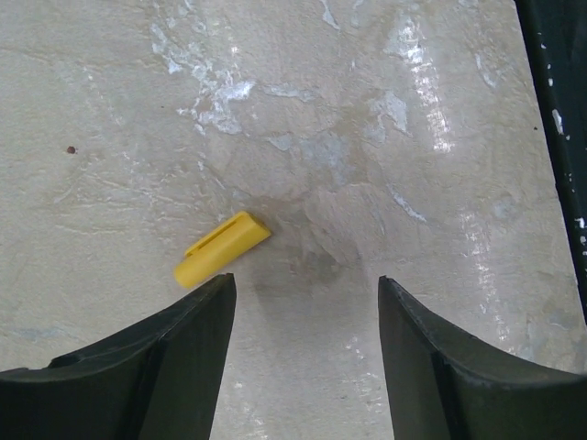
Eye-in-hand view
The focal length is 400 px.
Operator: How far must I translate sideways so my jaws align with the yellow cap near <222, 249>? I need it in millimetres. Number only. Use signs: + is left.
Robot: 33
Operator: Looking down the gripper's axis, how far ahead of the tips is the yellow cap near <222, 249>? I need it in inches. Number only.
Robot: 0.7
